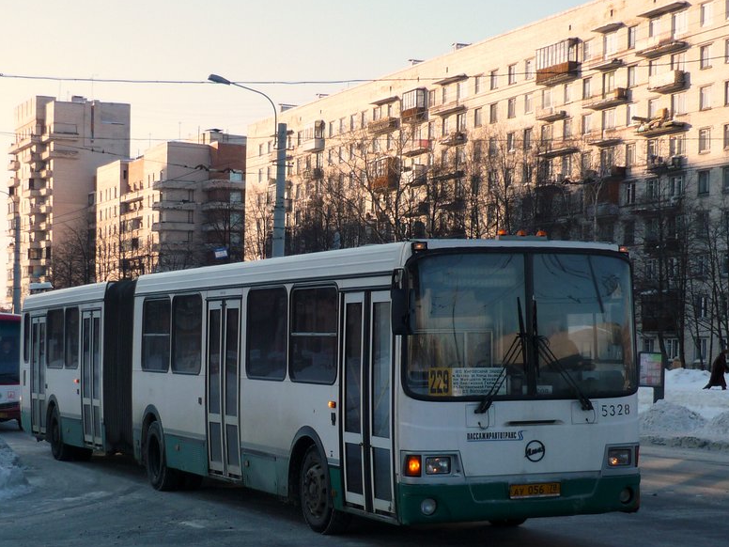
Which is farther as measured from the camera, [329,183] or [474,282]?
[329,183]

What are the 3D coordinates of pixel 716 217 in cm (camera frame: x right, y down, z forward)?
(1970, -312, 7175)

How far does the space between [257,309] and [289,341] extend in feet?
3.00

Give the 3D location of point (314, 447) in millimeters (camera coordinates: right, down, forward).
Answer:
(-466, 1616, 11763)

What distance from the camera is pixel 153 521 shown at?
41.4 feet

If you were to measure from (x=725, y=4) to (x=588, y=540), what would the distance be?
6303cm

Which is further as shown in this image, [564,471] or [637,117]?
[637,117]

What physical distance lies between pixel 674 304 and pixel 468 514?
183 feet

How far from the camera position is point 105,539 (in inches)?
446

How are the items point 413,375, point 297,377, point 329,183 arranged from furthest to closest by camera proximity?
1. point 329,183
2. point 297,377
3. point 413,375

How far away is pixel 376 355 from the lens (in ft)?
35.1

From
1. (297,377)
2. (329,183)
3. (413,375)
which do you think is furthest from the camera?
(329,183)

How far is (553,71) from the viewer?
80.0 m

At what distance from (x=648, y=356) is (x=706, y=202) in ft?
142

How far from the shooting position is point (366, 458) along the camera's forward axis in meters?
10.7

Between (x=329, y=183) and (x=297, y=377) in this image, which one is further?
(x=329, y=183)

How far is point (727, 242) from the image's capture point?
64.9 m

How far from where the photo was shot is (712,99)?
71.7 meters

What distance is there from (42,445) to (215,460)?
1042cm

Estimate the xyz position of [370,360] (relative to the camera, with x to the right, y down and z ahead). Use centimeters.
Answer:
(5, 74, 1077)

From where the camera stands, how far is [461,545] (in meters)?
11.1

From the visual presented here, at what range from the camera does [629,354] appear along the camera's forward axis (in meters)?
10.8

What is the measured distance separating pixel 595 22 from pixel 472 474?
7150 cm
